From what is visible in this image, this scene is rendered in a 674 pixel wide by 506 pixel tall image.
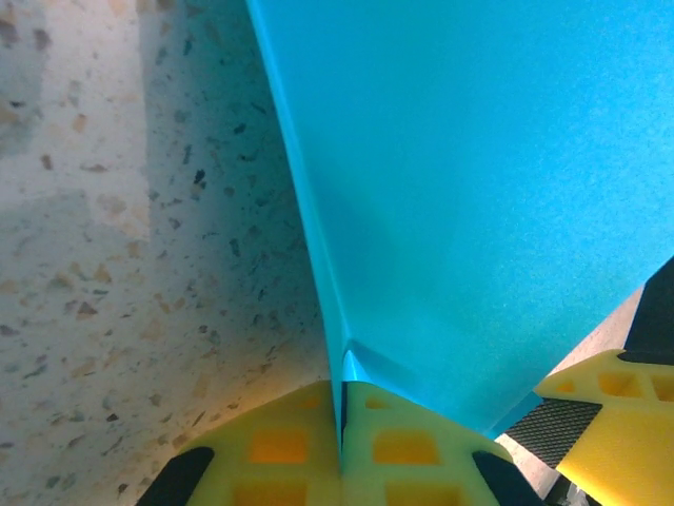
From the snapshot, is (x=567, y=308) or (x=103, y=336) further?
(x=567, y=308)

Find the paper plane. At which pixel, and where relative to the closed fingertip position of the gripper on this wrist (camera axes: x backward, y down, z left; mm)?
(474,191), offset (15, -46, -25)

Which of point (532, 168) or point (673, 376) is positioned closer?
point (532, 168)

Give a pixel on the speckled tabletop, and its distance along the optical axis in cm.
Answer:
(104,264), 6.0 cm

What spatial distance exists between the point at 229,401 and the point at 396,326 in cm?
4.0

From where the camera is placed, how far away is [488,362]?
0.101 metres

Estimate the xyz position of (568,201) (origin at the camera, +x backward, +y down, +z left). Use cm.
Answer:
(-7.8, -1.0, -4.4)

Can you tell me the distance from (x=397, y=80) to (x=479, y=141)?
0.019 m

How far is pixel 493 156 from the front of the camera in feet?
0.246

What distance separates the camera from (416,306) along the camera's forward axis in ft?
0.302

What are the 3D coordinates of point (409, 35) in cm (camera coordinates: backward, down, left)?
(-6.4, -3.4, -1.1)

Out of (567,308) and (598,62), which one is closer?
(598,62)

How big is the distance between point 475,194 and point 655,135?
31mm

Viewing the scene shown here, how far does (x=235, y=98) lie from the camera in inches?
2.61

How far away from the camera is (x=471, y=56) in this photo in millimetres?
66

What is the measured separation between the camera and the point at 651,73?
0.065 metres

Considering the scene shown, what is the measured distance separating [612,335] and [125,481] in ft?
1.550

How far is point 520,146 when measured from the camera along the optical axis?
7.4cm

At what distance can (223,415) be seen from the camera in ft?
0.277
